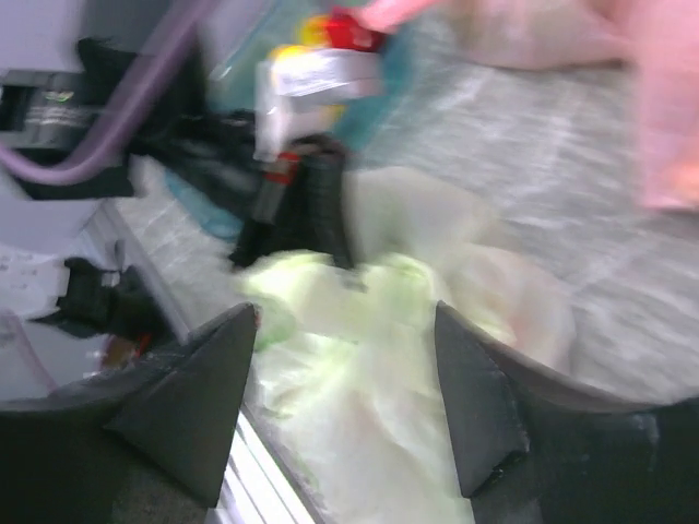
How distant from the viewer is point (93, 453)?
60 millimetres

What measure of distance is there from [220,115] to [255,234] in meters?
0.081

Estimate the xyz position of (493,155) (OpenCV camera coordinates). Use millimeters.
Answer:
(143, -110, 452)

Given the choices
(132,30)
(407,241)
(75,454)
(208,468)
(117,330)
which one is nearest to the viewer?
(75,454)

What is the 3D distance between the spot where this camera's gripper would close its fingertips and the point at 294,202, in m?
0.130

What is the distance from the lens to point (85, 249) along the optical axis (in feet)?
2.475

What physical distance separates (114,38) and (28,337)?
2.449 ft

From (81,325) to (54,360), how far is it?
0.842 feet

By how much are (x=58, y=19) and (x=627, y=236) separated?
0.766m

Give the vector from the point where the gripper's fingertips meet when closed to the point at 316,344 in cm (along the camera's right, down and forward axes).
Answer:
(-2.2, 3.7, 13.1)

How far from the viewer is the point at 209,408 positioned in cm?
10.4

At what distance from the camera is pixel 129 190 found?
11.46 inches

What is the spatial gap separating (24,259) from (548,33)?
588 mm

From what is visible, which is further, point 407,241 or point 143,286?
point 143,286

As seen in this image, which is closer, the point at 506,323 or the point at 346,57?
the point at 346,57

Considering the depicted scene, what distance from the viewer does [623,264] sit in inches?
14.30

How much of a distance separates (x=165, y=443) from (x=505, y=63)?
0.504m

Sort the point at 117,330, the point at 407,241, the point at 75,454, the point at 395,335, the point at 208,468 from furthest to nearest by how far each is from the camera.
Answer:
the point at 117,330
the point at 407,241
the point at 395,335
the point at 208,468
the point at 75,454

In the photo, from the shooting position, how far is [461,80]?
1.646 feet

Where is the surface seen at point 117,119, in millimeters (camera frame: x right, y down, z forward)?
(-139, -81, 247)

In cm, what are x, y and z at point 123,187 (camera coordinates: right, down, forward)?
(-15.7, -4.9, 28.6)

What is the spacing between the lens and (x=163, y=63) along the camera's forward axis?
0.219m

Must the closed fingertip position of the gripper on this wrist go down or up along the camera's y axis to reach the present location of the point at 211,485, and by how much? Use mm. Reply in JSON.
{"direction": "down", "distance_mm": 38}

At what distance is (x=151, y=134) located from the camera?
0.870 feet

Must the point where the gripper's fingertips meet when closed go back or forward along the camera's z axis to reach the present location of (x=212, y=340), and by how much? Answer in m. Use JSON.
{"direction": "back", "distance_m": 0.042}

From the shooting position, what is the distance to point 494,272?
0.322 metres

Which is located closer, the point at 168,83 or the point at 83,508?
the point at 83,508
